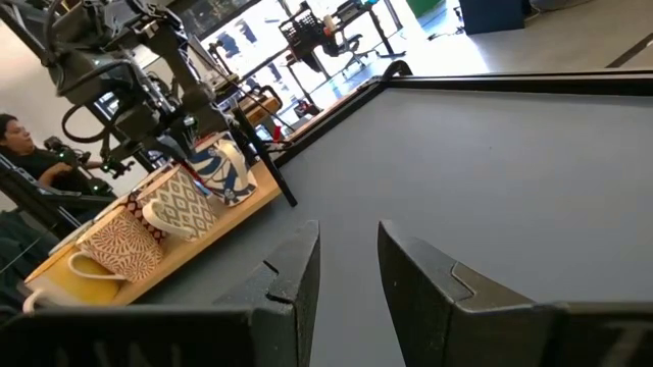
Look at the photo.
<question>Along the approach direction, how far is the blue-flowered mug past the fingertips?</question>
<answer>40.0 centimetres.</answer>
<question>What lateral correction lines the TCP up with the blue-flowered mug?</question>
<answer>Left: 18.0 centimetres.</answer>
